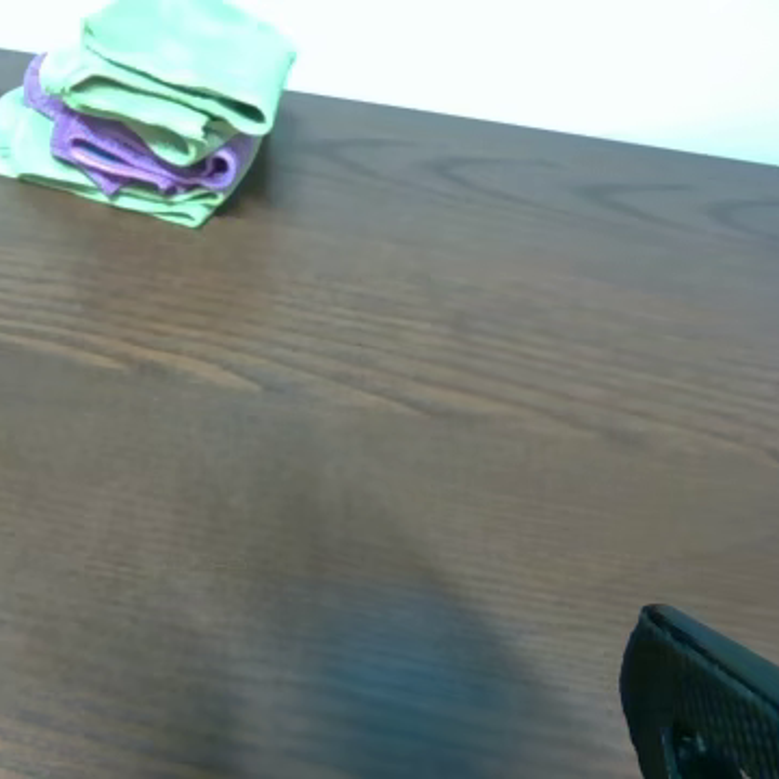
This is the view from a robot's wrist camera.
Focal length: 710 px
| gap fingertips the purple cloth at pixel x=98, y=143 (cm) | 35.5 |
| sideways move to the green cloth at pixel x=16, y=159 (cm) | left by 16.9 |
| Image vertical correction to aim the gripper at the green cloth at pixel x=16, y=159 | up |
